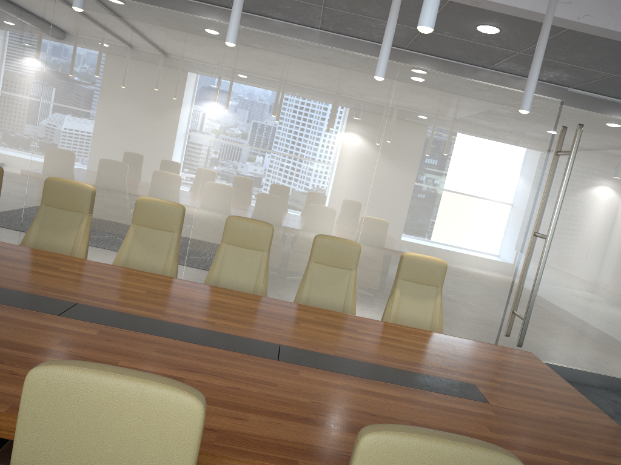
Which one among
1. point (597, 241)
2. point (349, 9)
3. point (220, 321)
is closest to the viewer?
point (220, 321)

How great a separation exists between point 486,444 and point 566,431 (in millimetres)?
1862

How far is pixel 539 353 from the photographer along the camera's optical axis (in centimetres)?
680

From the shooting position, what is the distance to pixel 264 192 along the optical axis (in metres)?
6.44

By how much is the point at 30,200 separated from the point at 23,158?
503mm

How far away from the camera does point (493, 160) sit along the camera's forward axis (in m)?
6.44

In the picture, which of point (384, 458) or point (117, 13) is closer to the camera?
point (384, 458)

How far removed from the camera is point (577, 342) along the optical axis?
679 centimetres

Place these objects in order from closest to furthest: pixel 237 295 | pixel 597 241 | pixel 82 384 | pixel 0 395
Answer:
pixel 82 384 < pixel 0 395 < pixel 237 295 < pixel 597 241

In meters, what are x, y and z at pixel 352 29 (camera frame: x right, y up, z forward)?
(0.46, 2.21, 5.87)

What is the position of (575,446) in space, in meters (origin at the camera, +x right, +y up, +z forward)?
(1.33, -1.08, 2.70)

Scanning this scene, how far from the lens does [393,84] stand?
248 inches

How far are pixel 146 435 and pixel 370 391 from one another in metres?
1.73

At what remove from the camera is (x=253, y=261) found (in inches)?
186

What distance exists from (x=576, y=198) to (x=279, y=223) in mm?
3622

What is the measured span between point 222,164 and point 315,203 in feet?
3.90

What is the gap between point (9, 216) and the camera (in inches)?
253

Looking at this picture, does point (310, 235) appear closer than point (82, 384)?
No

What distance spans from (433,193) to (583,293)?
2.29m

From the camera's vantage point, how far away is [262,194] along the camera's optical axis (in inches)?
254

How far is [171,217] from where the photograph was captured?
468 cm

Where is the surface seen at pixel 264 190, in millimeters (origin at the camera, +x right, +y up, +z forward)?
(-555, 504, 6436)

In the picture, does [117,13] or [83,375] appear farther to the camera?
[117,13]
